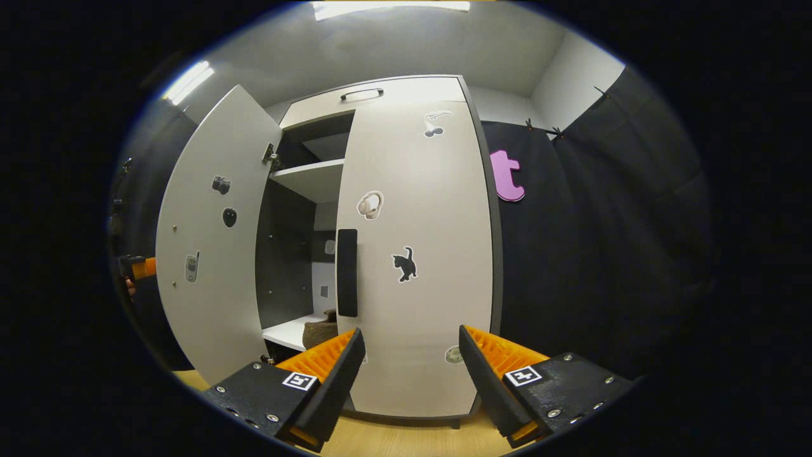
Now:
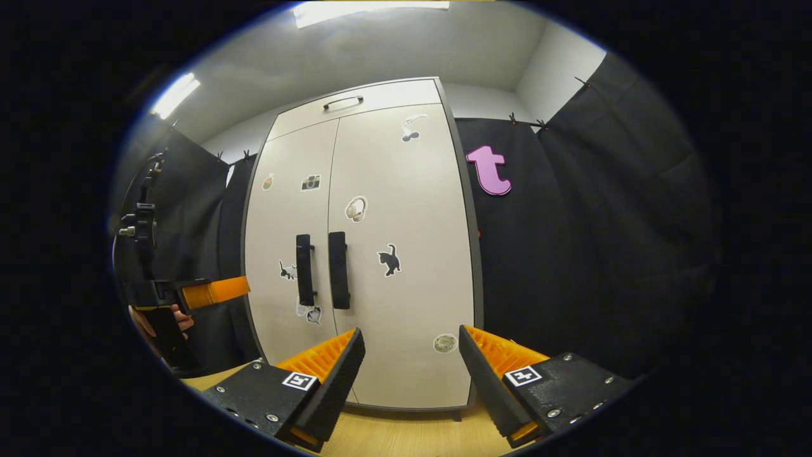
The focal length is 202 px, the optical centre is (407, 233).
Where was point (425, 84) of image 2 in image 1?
[449, 81]
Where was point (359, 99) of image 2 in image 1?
[379, 91]
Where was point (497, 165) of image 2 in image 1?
[512, 170]
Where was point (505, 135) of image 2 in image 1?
[521, 141]
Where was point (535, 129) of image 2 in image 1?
[551, 137]
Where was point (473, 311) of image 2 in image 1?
[490, 321]
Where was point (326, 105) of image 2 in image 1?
[343, 96]
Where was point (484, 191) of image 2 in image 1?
[498, 196]
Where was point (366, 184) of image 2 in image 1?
[384, 179]
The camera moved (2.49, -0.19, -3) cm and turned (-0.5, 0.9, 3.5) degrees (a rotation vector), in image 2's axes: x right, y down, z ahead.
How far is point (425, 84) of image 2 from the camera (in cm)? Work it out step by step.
In image 1: (449, 81)
Lens distortion: too large to triangulate
Depth by eye ≈ 42.8 cm
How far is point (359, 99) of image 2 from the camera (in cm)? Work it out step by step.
In image 1: (379, 91)
Lens distortion: too large to triangulate
Depth by eye ≈ 43.2 cm
